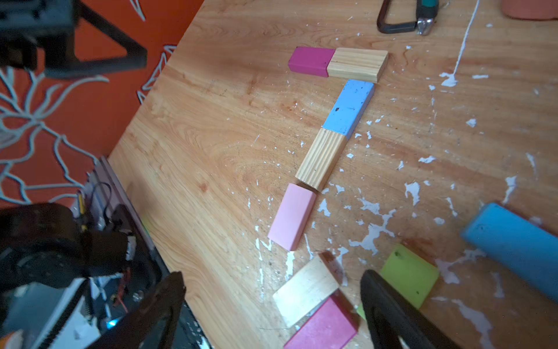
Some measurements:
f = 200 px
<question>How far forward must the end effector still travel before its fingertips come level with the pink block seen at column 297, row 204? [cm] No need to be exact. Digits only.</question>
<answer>11</answer>
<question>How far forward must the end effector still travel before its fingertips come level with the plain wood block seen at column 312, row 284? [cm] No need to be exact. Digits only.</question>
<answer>5</answer>
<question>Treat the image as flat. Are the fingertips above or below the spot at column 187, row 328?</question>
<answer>above</answer>
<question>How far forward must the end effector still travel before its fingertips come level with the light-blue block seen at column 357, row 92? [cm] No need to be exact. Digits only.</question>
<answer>16</answer>
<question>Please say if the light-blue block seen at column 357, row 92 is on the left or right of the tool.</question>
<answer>right</answer>
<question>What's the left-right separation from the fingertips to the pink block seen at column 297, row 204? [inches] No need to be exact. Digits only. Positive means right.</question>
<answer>1</answer>
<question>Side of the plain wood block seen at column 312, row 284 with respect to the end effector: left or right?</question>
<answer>right</answer>
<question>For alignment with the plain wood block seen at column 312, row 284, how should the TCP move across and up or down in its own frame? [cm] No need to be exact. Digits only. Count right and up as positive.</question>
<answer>3, -8</answer>
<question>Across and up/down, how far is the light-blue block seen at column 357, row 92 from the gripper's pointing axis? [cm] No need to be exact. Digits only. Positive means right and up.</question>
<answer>9, 6</answer>
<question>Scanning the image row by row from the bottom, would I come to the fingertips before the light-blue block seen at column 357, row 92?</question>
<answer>yes</answer>
